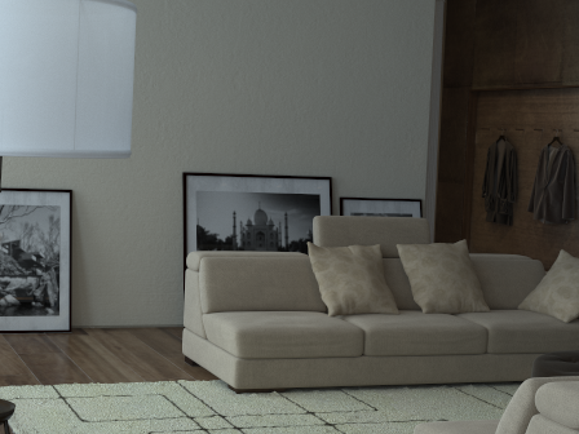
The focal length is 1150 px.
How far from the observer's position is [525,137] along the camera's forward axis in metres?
11.2

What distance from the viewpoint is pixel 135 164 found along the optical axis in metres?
8.17

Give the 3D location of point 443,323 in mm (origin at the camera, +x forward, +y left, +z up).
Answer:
(6777, -892, -617)

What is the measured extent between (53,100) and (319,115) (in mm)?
6307

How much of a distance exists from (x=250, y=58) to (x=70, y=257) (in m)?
1.98

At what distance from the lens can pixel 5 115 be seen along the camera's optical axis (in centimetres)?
241

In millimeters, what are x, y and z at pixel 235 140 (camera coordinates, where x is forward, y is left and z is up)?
(8456, 398, 569)

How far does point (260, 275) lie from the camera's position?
22.5 feet

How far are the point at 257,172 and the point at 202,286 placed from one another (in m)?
1.95

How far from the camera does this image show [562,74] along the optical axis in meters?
10.5

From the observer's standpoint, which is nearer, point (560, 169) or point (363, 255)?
point (363, 255)

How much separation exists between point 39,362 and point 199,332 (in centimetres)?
99

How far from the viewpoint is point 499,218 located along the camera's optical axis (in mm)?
11381

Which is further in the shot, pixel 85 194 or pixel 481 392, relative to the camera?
pixel 85 194

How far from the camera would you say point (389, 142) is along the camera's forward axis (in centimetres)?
894

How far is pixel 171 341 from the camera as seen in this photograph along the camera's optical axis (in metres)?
7.80

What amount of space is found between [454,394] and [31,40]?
4608 mm

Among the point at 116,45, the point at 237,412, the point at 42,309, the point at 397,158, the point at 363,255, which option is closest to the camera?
the point at 116,45

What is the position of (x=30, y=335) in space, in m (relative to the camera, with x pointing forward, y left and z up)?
(7.73, 1.76, -0.81)

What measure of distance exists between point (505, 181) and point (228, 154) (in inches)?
153

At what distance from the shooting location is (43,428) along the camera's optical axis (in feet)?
17.4

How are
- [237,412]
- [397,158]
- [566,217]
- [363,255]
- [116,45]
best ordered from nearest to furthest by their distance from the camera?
[116,45] → [237,412] → [363,255] → [397,158] → [566,217]

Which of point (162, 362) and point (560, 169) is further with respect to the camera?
point (560, 169)
